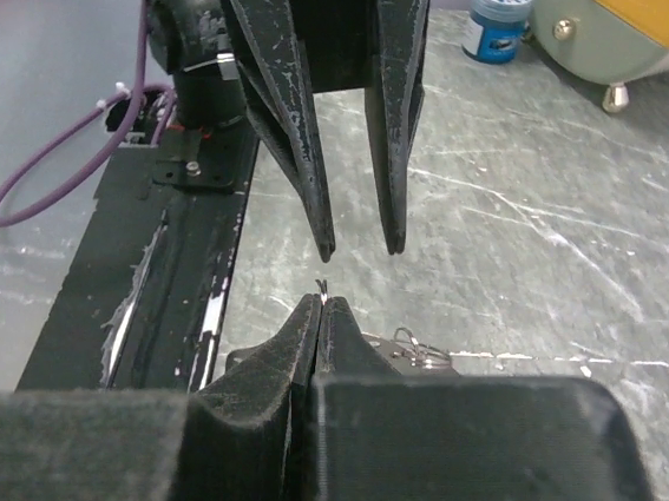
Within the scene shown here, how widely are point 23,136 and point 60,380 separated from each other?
262 millimetres

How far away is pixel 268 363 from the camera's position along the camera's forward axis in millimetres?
94

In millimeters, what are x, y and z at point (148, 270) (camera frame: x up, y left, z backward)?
(-15, 139, -385)

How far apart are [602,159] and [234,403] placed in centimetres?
51.4

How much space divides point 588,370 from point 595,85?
371mm

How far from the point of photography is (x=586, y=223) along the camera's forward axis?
1.436 ft

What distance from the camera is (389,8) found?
0.472 ft

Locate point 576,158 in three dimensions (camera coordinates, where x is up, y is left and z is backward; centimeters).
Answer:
(9.0, -23.6, -49.2)

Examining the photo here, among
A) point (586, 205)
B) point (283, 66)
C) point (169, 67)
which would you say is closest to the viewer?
point (283, 66)

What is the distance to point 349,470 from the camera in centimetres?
3.0

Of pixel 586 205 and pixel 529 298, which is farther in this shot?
pixel 586 205

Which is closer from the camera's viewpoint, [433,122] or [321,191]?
[321,191]

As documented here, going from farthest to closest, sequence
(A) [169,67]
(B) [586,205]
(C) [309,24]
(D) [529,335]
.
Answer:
(B) [586,205], (A) [169,67], (D) [529,335], (C) [309,24]

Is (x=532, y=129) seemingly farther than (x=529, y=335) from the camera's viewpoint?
Yes

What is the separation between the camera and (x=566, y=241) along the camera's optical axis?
0.425 m

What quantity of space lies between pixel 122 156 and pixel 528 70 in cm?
45.1

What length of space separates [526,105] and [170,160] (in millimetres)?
371

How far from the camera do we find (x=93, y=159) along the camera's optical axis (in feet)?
1.419

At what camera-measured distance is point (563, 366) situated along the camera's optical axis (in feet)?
1.156

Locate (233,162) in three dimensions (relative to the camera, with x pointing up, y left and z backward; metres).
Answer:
(0.078, 0.089, -0.454)

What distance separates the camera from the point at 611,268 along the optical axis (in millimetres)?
409

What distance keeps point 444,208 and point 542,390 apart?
0.420 metres

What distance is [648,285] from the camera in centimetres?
39.9
